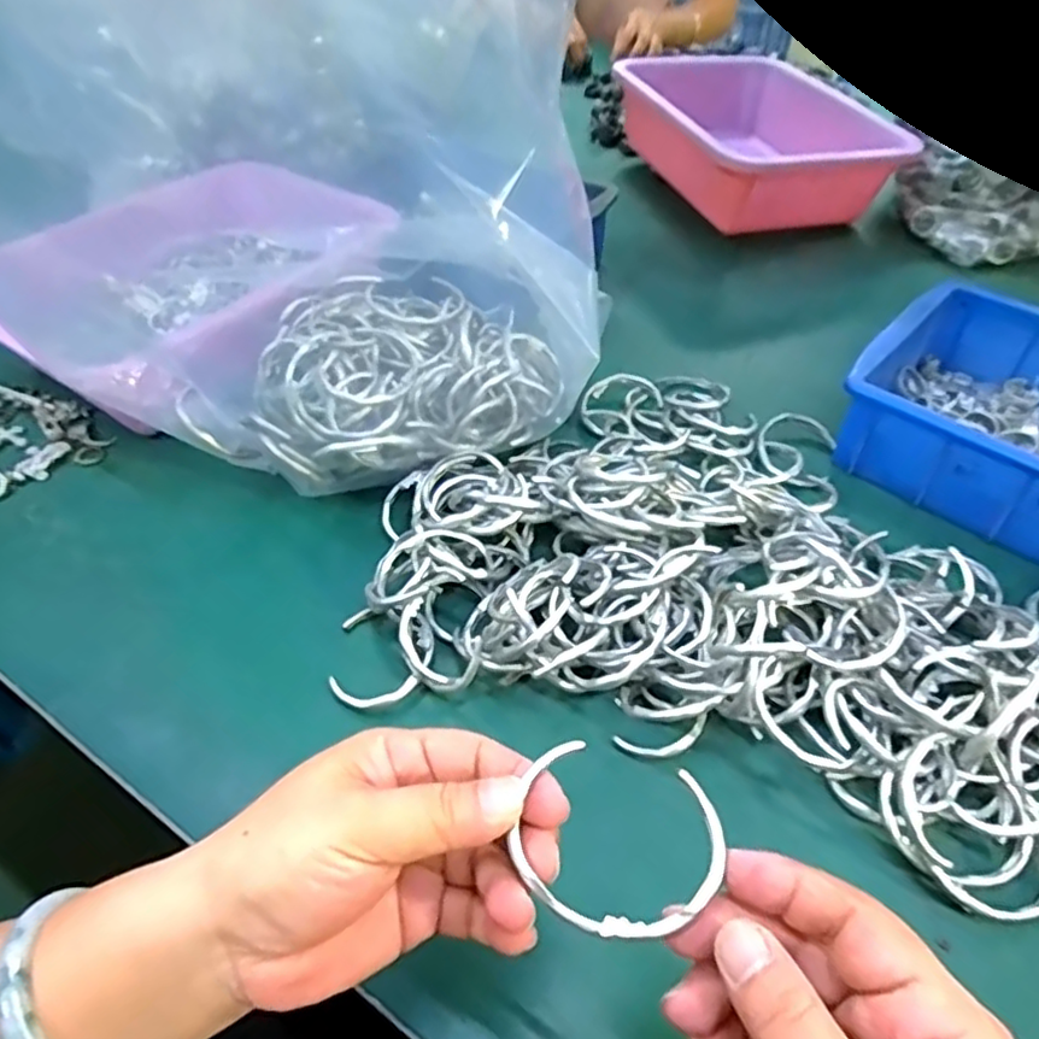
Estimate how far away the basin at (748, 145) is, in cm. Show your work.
Opposite edges: (629, 143), (922, 143)
Actual size ≈ 32.2 cm
Size in pixels = 922 - 629 = 293 px
Focal length ≈ 730 px
Depth = focal length · actual size / size in pixels = 730 · 32.2 / 293 = 80.2 cm
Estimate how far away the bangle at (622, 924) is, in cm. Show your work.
Opposite edges: (504, 842), (725, 842)
Actual size ≈ 7.0 cm
Size in pixels = 725 - 504 = 221 px
Depth = focal length · actual size / size in pixels = 730 · 7.0 / 221 = 23.1 cm
